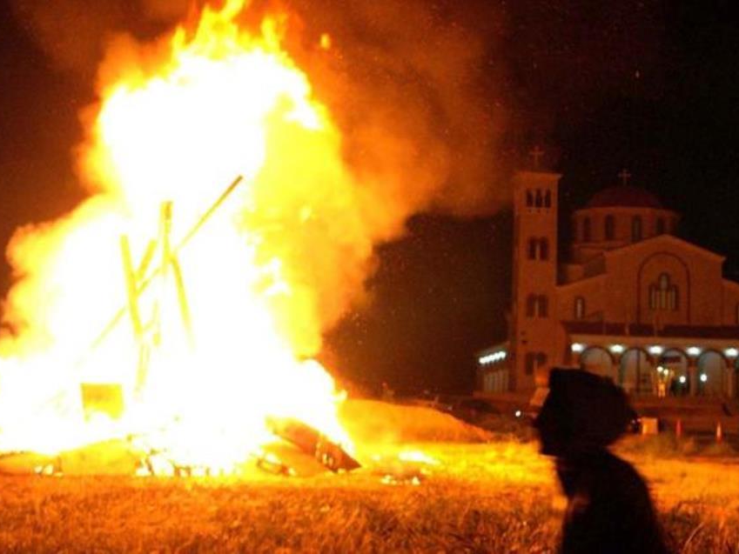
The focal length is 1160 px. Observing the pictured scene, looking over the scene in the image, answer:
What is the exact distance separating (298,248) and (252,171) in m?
2.14

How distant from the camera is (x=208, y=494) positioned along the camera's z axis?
1401 cm

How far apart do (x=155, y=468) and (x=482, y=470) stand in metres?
5.65

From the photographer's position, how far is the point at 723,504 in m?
14.4

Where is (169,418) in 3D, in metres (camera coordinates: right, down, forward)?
(-3.32, 2.35, 19.35)

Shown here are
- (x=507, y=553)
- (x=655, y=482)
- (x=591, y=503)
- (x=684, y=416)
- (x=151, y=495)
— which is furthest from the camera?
(x=684, y=416)

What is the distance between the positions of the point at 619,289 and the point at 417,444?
4250 centimetres

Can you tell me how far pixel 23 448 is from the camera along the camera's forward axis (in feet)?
61.3

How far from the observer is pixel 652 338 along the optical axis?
63354mm

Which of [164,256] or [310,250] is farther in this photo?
[310,250]

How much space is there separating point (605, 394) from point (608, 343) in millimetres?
59895

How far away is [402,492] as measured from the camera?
49.3 feet

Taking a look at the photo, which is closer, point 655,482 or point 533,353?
point 655,482

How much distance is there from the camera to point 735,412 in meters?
50.1

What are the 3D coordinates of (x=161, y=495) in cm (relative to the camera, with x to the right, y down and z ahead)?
(-250, 262, 1403)

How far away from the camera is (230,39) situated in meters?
21.3

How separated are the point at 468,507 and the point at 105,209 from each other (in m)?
12.9

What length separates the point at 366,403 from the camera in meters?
33.1

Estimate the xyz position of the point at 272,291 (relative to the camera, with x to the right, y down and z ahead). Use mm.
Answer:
(-1881, 288, 22721)

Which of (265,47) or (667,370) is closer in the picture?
(265,47)

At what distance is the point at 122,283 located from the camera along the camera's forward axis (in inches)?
916

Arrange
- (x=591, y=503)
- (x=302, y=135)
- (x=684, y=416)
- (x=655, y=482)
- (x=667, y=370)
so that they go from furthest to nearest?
(x=667, y=370), (x=684, y=416), (x=302, y=135), (x=655, y=482), (x=591, y=503)

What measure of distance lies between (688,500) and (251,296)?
10.4m
